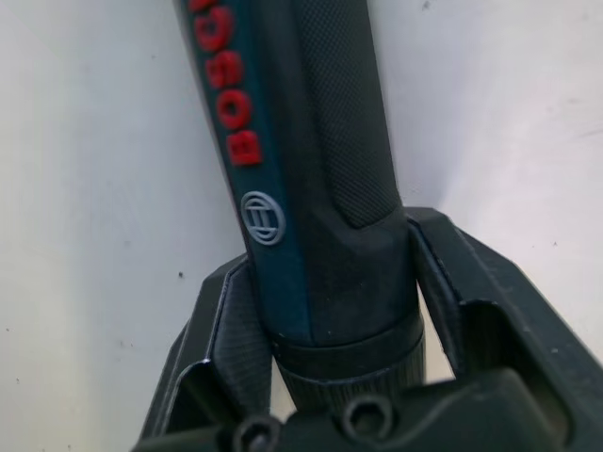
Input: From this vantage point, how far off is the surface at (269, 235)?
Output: The distance from the camera to the surface at (269, 235) is 7.2 cm.
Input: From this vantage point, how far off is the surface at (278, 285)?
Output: The distance from the camera to the surface at (278, 285) is 7.4 cm.
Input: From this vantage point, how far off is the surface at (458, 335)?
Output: The distance from the camera to the surface at (458, 335) is 6.3 cm.
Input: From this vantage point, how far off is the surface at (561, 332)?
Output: The distance from the camera to the surface at (561, 332) is 5.6 cm.
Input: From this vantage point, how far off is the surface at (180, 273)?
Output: The distance from the camera to the surface at (180, 273) is 11.6 cm.
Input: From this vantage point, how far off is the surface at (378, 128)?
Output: The distance from the camera to the surface at (378, 128) is 6.9 cm.
